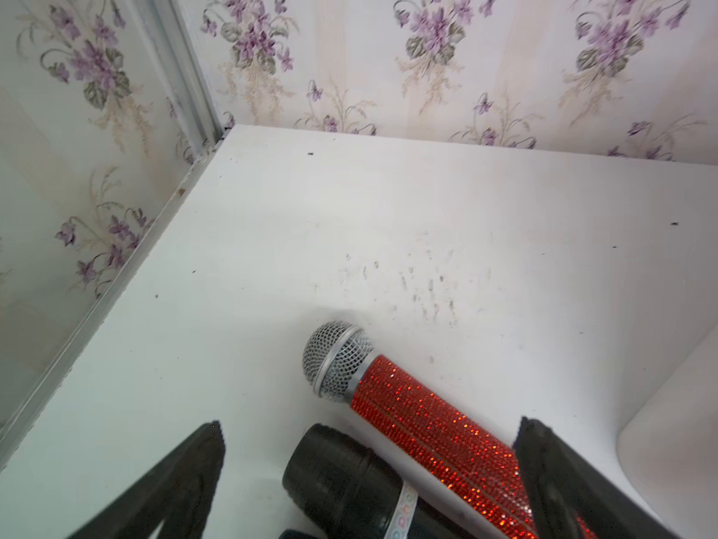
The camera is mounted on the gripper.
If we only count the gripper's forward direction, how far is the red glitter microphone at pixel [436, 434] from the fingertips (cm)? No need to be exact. Close to 5 centimetres.
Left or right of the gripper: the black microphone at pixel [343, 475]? I'd say left.
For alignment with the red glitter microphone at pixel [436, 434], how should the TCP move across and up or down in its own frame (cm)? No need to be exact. Go 4 centimetres to the right and 7 centimetres down.
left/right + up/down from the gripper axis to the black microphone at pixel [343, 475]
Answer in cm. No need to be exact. The alignment correction needed for the black microphone at pixel [343, 475] in the end effector's frame is 2 centimetres to the left and 8 centimetres down.
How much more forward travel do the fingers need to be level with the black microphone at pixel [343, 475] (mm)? The black microphone at pixel [343, 475]: 34 millimetres.
